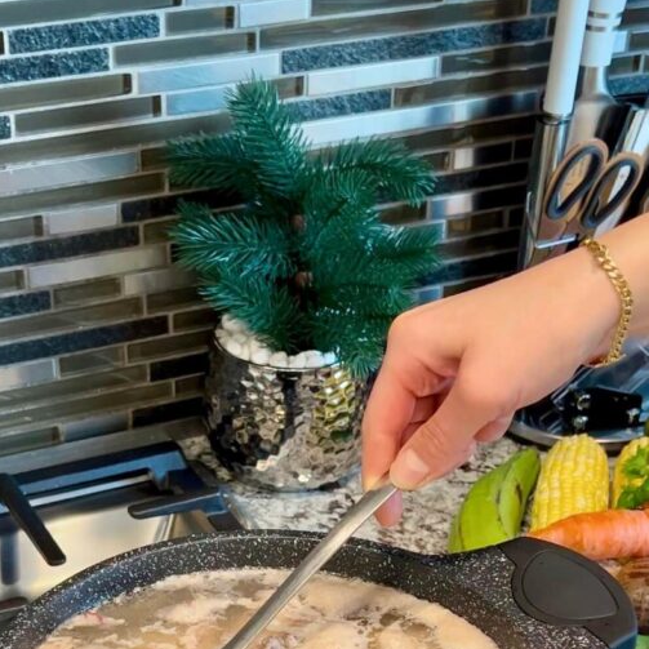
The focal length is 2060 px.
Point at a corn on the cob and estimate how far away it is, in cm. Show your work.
Location: (570, 481)
Opposite edges: (539, 527), (598, 443)
Span in the image = √((598 − 539)² + (527 − 443)²) = 103 px
Real span ≈ 6.4 cm
Distance = focal length × real span / span in the image = 2060 × 6.4 / 103 = 128.0 cm
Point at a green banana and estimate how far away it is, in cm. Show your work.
Location: (496, 505)
Opposite edges: (458, 551), (536, 450)
Span in the image = √((536 − 458)² + (551 − 450)²) = 128 px
Real span ≈ 7.9 cm
Distance = focal length × real span / span in the image = 2060 × 7.9 / 128 = 127.1 cm
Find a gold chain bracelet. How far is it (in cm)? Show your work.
Location: (622, 294)
Opposite edges: (599, 240), (622, 356)
Span in the image = √((622 − 599)² + (356 − 240)²) = 118 px
Real span ≈ 6.0 cm
Distance = focal length × real span / span in the image = 2060 × 6.0 / 118 = 104.7 cm
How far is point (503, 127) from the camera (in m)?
1.41
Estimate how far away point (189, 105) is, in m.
1.29
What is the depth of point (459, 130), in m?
1.40
